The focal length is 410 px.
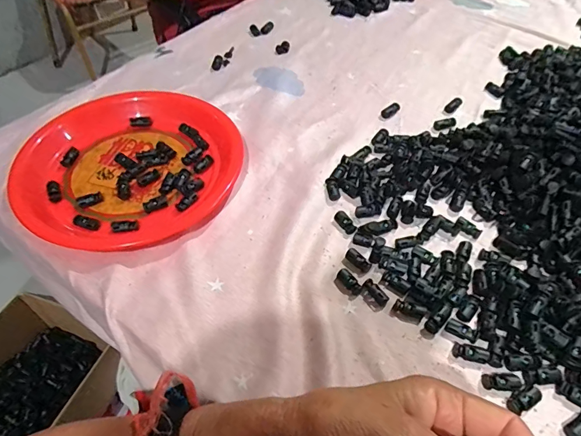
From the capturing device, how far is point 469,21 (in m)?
0.73

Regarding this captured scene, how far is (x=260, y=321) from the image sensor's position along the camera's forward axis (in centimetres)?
36.1

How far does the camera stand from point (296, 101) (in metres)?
0.58

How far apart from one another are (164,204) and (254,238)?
109mm

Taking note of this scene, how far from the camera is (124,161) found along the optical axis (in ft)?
1.58

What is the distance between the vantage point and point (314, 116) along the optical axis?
558 mm

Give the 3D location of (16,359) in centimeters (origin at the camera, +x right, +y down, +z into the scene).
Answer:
(-52.6, 27.1, 72.3)

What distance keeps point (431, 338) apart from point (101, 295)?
0.31 metres

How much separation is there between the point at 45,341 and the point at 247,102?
611 millimetres

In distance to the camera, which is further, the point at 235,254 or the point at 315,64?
the point at 315,64

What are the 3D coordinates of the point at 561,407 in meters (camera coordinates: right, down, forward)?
(0.215, 0.152, 0.320)

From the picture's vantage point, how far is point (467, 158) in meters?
0.48

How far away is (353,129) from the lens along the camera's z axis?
547 mm

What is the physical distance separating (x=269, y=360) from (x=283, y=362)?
0.01 meters

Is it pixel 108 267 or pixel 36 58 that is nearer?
pixel 108 267

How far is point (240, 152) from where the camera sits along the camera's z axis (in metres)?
0.48

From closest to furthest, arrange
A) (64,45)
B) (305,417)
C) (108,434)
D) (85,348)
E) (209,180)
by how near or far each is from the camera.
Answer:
(305,417) → (108,434) → (209,180) → (85,348) → (64,45)

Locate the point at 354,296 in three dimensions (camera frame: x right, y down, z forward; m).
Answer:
(0.060, 0.076, 0.383)

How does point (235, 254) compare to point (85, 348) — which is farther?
point (85, 348)

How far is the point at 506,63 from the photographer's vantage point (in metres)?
0.64

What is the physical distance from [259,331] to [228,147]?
226mm

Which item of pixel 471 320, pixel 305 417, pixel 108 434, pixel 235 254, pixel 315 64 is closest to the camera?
pixel 305 417

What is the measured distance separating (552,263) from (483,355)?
12.7 cm
